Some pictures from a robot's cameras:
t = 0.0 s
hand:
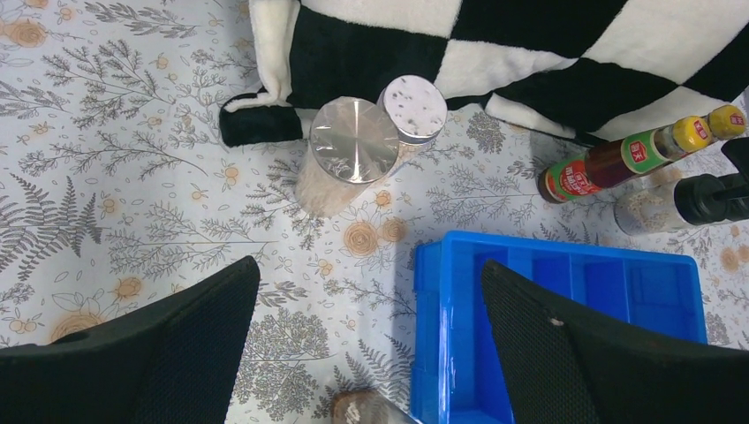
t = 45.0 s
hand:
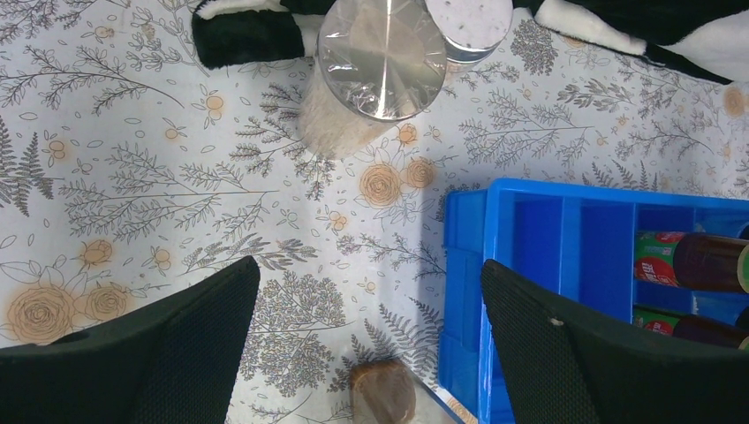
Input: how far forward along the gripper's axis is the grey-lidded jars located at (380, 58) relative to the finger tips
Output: 10.1 cm
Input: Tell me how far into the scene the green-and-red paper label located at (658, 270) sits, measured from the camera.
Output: 34.7 cm
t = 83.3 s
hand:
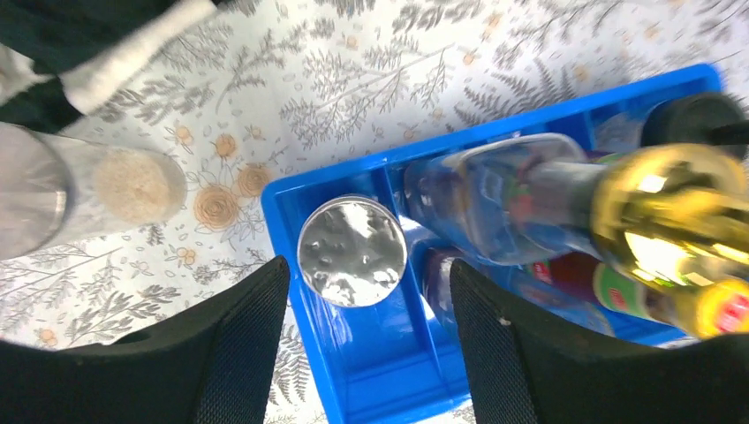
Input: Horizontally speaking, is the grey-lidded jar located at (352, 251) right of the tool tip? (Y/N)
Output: N
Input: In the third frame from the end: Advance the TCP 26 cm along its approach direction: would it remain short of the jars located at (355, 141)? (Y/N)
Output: N
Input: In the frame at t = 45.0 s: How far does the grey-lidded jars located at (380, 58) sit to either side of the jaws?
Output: right by 0.4 cm
